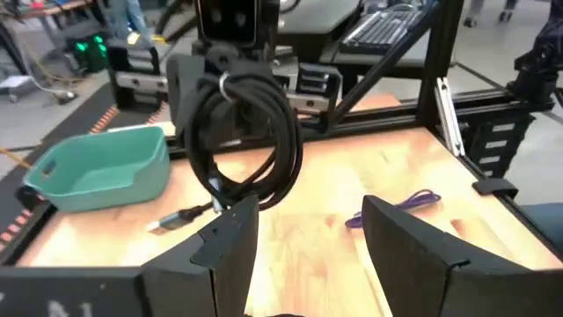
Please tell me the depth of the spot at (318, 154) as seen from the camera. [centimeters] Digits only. 55.3
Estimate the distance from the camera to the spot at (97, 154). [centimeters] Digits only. 55.5
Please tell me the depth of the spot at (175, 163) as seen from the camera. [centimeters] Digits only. 57.4
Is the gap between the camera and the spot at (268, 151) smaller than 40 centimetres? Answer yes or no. No
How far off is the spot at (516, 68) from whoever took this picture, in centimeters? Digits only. 59.5
